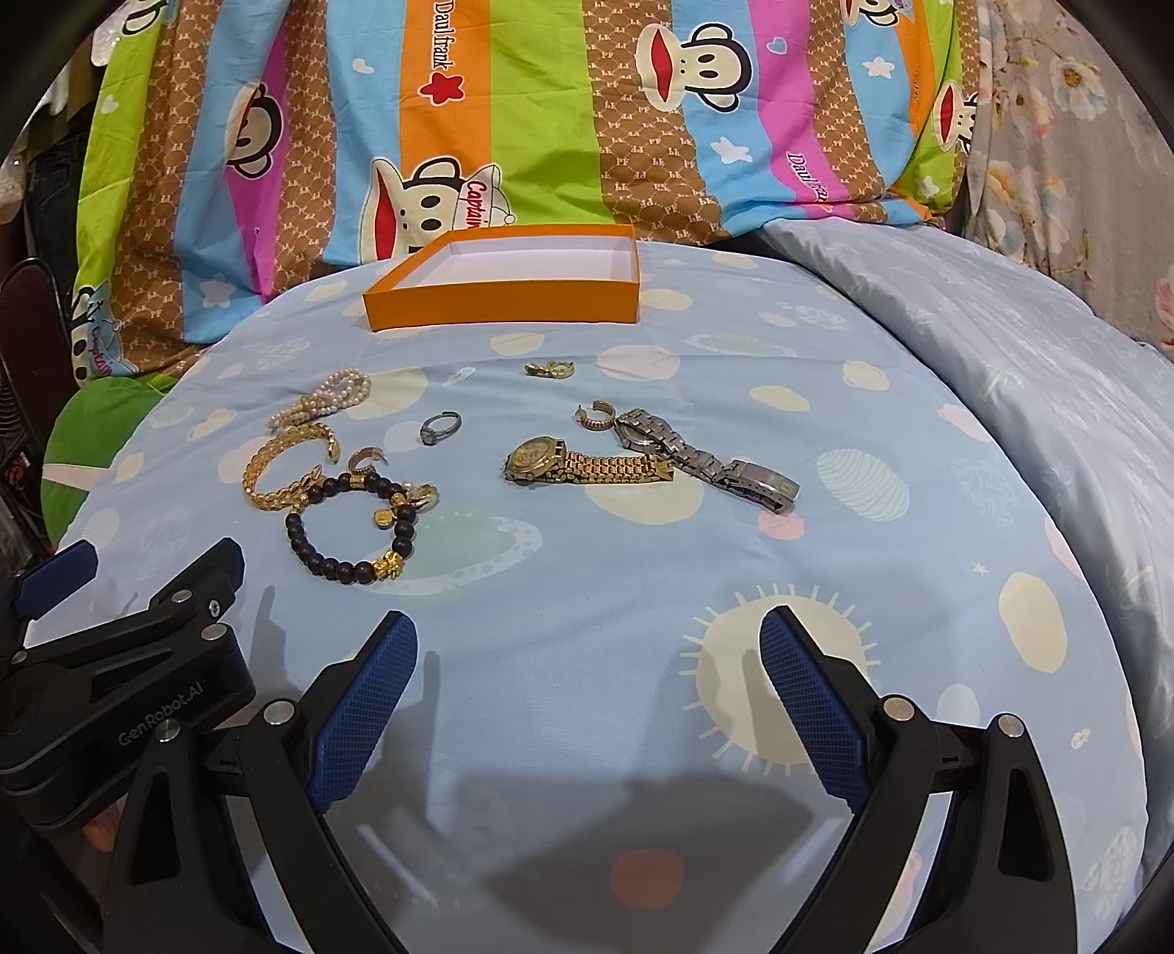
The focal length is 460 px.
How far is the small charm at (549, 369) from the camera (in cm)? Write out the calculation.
Physical size ~ 2.9 cm
Endpoints: (524, 369), (574, 369)
Size in the image = 574 - 524 = 50 px
Distance from the camera = focal length * physical size / size in the image = 460 * 2.9 / 50 = 26.7 cm
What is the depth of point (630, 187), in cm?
52.2
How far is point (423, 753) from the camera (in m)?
0.111
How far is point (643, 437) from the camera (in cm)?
20.6
